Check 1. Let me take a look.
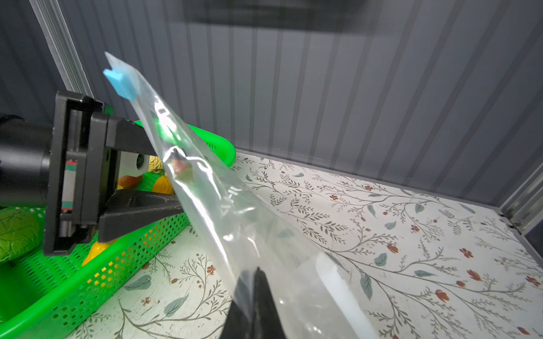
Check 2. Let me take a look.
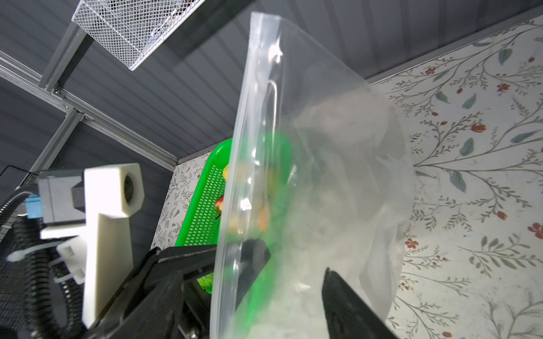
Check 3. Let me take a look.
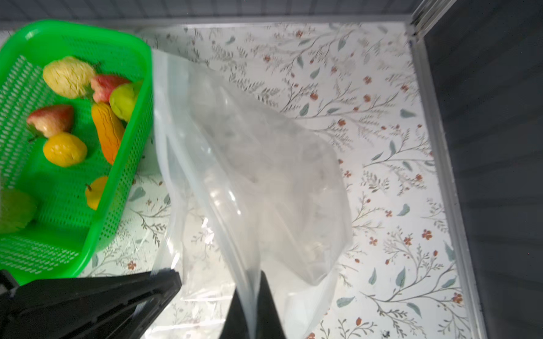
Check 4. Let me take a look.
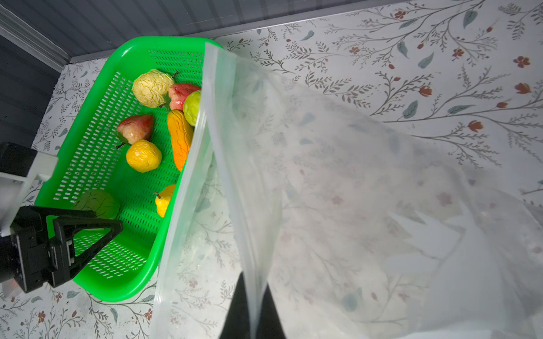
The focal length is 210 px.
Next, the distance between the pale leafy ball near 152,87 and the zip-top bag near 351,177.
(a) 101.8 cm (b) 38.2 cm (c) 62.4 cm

(b)

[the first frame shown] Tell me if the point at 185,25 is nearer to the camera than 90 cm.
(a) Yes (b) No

(a)

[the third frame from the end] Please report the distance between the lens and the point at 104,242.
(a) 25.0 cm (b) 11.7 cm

(b)

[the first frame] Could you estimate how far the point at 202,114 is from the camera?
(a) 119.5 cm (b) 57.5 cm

(b)

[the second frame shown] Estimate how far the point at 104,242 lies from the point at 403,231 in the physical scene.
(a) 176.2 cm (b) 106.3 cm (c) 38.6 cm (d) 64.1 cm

(c)

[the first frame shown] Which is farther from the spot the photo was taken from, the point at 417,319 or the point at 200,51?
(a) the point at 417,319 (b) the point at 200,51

(b)

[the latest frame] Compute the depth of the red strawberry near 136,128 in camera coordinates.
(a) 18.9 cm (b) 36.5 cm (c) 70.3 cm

(b)

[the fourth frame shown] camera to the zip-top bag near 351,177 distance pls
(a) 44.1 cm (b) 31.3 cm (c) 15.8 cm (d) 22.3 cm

(b)

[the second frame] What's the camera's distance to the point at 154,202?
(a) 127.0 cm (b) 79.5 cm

(b)

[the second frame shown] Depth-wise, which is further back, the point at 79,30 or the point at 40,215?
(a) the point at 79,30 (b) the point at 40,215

(a)

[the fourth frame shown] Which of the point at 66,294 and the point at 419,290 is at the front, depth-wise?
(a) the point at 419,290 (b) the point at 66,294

(a)

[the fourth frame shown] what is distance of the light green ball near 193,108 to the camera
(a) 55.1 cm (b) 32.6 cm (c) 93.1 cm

(b)

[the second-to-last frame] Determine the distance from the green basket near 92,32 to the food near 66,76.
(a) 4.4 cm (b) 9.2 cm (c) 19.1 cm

(b)

